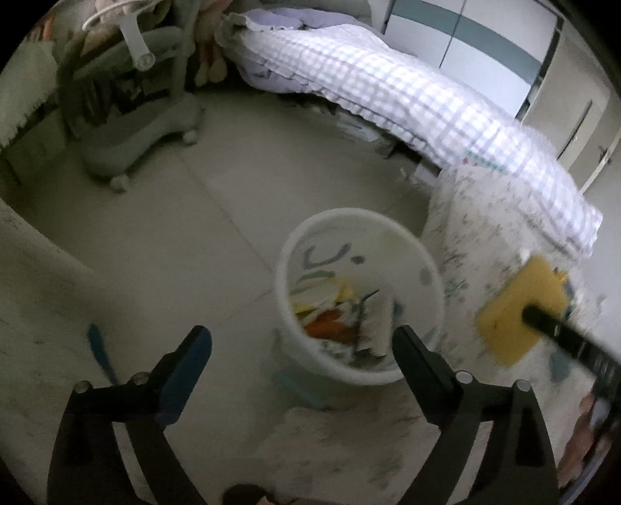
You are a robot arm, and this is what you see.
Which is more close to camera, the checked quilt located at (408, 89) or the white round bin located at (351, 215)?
white round bin
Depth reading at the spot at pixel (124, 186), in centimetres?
57.8
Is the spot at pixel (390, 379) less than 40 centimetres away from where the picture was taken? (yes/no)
yes
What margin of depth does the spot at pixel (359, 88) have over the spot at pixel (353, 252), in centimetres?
22.6
